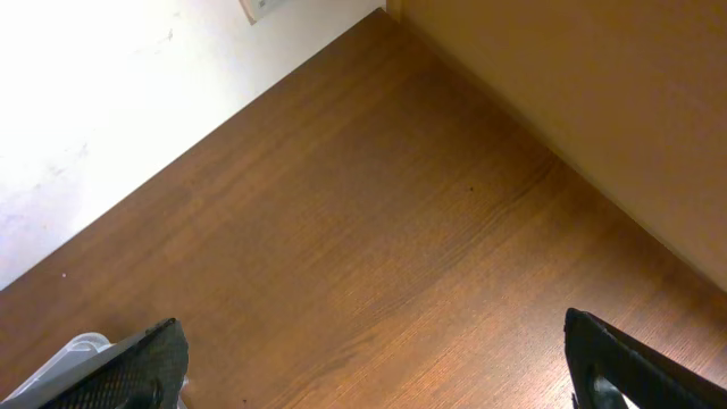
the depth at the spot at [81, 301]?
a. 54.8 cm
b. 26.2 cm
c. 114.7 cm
a

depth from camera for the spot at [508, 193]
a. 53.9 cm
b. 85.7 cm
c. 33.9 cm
a

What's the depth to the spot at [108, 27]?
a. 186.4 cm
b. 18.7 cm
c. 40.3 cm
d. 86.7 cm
c

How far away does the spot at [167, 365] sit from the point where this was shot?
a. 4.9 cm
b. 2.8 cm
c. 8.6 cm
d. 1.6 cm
c

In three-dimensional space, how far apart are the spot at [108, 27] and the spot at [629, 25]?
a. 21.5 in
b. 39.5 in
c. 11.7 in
a

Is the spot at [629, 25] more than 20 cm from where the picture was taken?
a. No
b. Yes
b

